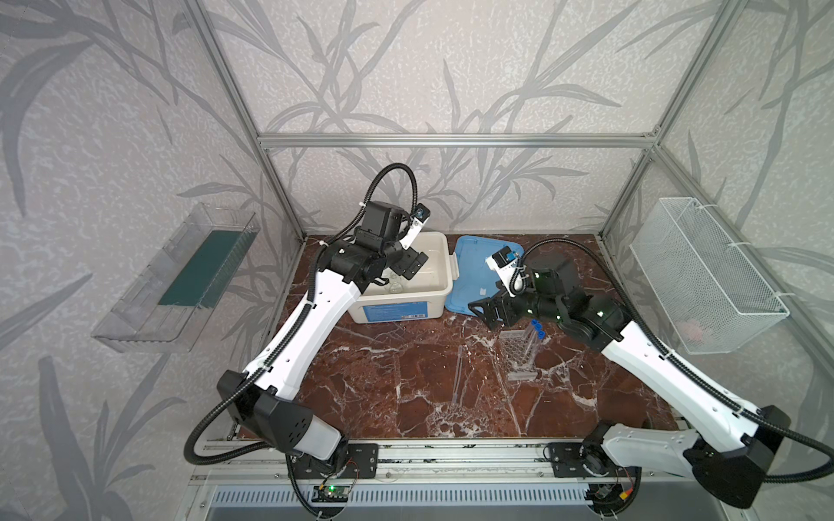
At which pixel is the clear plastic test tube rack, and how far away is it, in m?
(521, 361), 0.894 m
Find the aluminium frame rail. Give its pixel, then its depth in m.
(265, 141), 0.955 m
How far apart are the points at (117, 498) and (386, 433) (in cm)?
49.8
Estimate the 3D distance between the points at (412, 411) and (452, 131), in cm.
80.4
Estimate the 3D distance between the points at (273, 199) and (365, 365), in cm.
65.1
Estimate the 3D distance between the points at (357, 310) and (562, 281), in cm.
59.8
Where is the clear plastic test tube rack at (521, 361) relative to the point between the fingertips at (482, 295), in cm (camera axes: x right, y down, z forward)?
13.3, 20.5, 18.1
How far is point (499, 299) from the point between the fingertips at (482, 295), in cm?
10.7
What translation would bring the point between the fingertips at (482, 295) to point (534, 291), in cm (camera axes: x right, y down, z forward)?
8.1, -1.9, -11.5
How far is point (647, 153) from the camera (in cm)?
99.1
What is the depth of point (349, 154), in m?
1.021
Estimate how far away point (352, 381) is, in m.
0.876
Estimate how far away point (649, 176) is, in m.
1.038
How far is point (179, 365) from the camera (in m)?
0.710
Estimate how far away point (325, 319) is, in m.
0.461
